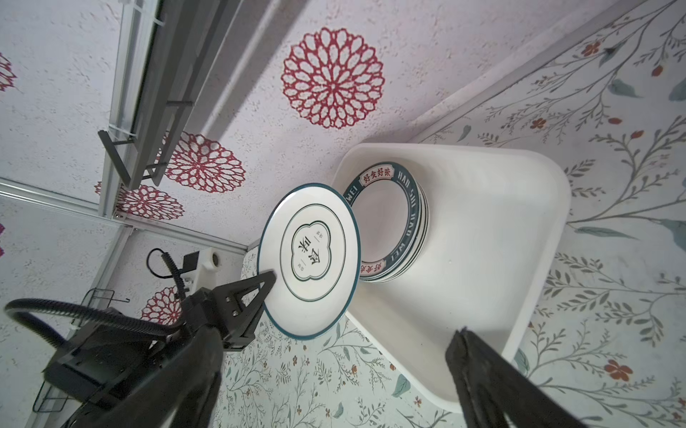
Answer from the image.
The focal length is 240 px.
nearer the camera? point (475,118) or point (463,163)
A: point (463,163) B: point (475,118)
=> A
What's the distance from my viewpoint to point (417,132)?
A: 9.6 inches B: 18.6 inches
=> B
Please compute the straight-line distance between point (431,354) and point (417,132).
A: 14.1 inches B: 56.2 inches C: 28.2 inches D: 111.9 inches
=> A
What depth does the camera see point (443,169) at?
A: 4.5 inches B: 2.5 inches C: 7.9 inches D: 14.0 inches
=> D
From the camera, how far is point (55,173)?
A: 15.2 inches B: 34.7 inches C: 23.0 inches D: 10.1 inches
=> C
